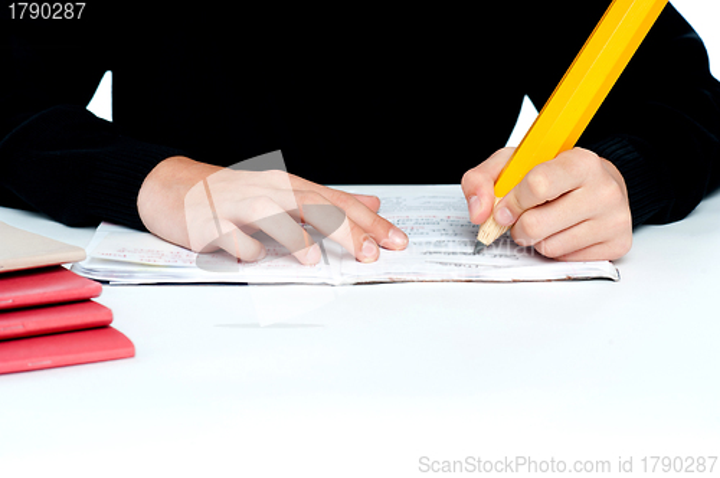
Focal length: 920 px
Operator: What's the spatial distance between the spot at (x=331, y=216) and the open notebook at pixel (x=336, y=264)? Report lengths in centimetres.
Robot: About 3.2 cm, straight-line.
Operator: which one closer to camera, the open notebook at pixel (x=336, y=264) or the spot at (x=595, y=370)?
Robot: It looks like the spot at (x=595, y=370) is nearer.
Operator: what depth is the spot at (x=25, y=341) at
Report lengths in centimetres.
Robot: Close to 42.7 cm.
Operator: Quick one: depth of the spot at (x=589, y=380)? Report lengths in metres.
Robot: Maybe 0.423 m.
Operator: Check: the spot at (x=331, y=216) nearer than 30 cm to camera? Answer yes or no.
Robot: no
